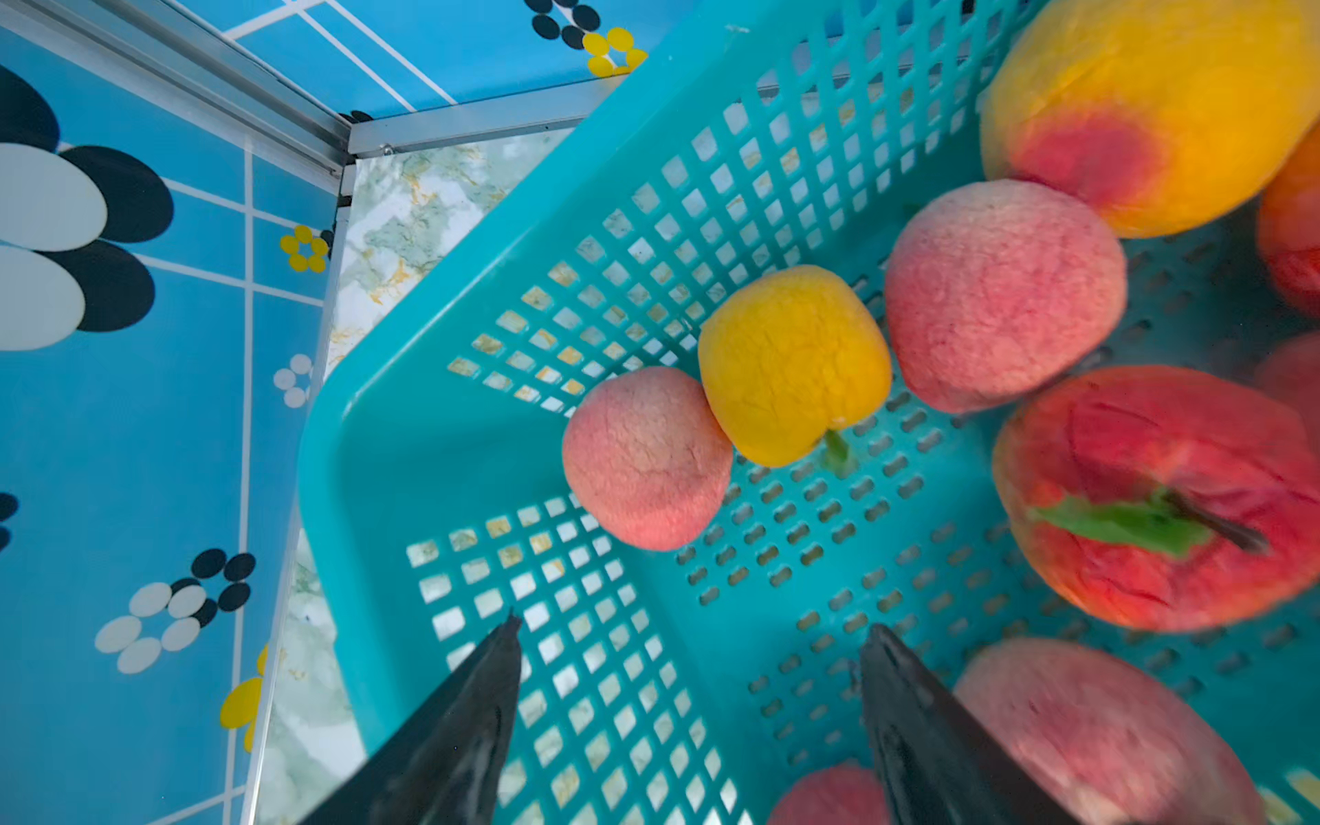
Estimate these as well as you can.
Planning a pinch grasp on the small pink peach seen at x=646, y=457: how wide is it? Answer in a sentence.
=> That'd be about 2.2 inches.
Which would the camera see as farther away: the teal basket or the red peach seen at x=1157, y=500? Tell me briefly.
=> The teal basket, by depth.
